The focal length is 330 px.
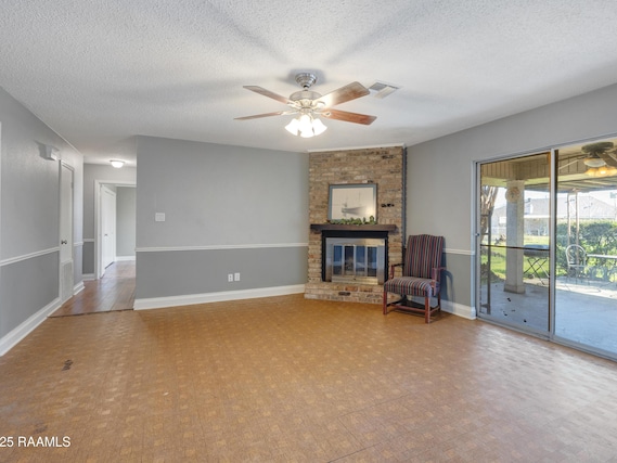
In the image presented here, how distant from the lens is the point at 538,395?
2.26 metres

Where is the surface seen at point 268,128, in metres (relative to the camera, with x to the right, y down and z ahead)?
(-0.51, -1.32, 4.22)

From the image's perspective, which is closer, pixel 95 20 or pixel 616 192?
pixel 95 20

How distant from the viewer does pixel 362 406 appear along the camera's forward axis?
2167 millimetres

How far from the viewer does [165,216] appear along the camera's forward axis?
4.83 metres

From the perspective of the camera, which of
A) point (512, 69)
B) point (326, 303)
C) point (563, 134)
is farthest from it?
point (326, 303)

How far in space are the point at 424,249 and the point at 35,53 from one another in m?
4.48

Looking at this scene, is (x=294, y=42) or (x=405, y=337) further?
(x=405, y=337)

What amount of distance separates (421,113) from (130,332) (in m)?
4.03

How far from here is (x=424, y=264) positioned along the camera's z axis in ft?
14.8

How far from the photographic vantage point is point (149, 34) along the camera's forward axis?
2.18 m

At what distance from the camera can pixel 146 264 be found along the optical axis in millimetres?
4719

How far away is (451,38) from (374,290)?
11.6 ft

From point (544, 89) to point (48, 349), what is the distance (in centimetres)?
520

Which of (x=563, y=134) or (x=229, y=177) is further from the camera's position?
(x=229, y=177)

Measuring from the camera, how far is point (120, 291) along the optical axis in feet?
19.2

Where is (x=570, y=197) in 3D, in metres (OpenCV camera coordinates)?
(2.65, -0.34, 3.20)

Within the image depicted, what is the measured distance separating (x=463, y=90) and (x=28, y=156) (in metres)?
4.55

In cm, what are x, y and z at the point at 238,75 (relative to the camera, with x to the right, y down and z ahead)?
(-58, -129, 274)

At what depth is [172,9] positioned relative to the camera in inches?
75.6

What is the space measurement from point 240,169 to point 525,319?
4.39 meters

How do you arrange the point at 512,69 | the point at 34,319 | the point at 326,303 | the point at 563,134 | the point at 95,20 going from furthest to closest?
the point at 326,303
the point at 34,319
the point at 563,134
the point at 512,69
the point at 95,20

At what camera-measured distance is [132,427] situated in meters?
1.98
